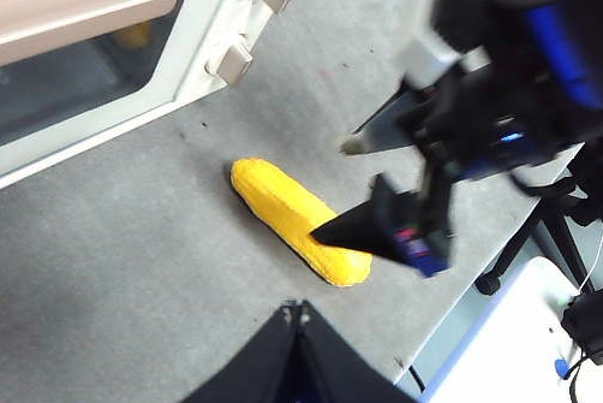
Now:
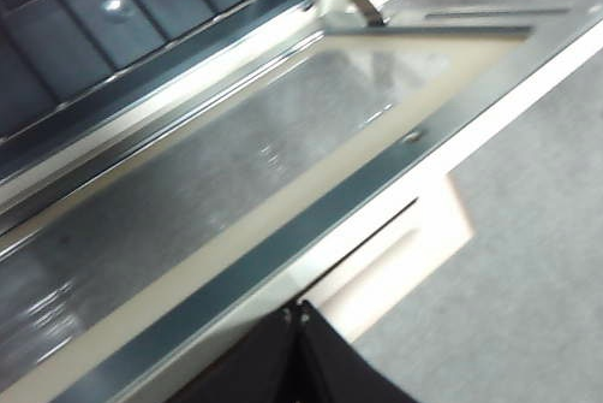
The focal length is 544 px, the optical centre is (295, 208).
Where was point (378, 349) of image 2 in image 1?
[205, 348]
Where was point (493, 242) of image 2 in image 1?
[293, 269]
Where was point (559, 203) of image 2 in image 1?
hidden
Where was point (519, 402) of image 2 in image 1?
hidden
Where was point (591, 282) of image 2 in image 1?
[365, 300]
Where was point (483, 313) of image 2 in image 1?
hidden
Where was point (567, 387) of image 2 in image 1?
hidden
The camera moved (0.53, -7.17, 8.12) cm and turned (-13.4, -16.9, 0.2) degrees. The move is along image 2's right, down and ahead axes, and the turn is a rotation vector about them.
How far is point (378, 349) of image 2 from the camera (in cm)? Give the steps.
Same point in image 1: (205, 348)
Lens distortion: small
Without the rotation = (205, 348) rotated by (13.4, 16.9, -0.2) degrees = (368, 217)
Parallax in y = 217 - 349 = -132 px
Pixels from centre = 217 - 208 = 9 px
Depth = (focal length * move down - pixels from centre * move ahead) / parallax = (544 * (-7.17) - 9 * 8.12) / (-132) = (-3900.48 - 73.08) / (-132) = -3973.56 / (-132) = 30.1 cm
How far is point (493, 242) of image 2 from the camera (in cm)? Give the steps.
Same point in image 1: (293, 269)
Lens distortion: small
Without the rotation = (293, 269) rotated by (13.4, 16.9, -0.2) degrees = (459, 140)
Parallax in y = 140 - 242 = -102 px
Pixels from centre = 140 - 208 = -68 px
Depth = (focal length * move down - pixels from centre * move ahead) / parallax = (544 * (-7.17) - (-68) * 8.12) / (-102) = (-3900.48 - (-552.16)) / (-102) = -3348.32 / (-102) = 32.8 cm
